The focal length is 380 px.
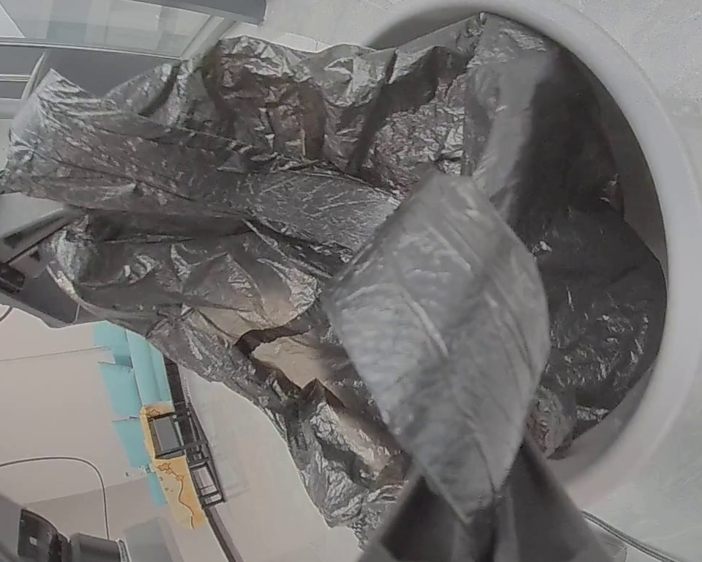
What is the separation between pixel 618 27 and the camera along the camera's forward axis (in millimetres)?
229

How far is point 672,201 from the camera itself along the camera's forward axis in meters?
0.066

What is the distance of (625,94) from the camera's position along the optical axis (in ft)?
0.229

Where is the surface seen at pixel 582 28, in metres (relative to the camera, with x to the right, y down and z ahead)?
(0.060, -0.069, 0.076)

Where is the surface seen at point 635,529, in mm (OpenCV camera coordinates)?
(271, 282, 299)

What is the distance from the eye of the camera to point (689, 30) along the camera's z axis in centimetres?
17.9

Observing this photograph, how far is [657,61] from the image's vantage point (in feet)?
0.685

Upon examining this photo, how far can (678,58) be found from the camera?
19.4cm

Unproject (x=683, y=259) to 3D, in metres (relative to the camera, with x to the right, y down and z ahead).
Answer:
(0.075, -0.002, 0.065)

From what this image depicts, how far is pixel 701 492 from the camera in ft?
0.776

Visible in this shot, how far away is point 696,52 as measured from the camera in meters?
0.180

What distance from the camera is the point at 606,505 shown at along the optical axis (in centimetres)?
32.6
